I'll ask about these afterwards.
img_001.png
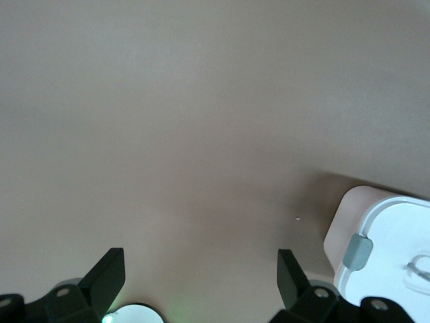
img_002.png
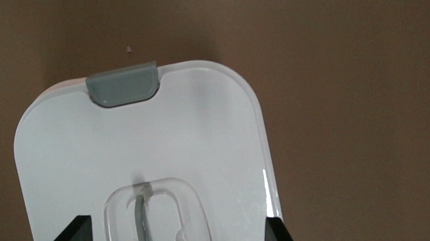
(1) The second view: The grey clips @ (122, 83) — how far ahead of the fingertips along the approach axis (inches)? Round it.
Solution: Approximately 4 inches.
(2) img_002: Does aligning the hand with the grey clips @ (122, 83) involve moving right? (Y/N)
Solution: N.
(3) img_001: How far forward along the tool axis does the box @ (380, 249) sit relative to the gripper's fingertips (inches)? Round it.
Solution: Approximately 11 inches.
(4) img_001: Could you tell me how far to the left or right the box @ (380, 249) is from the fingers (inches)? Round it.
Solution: Right by 12 inches.
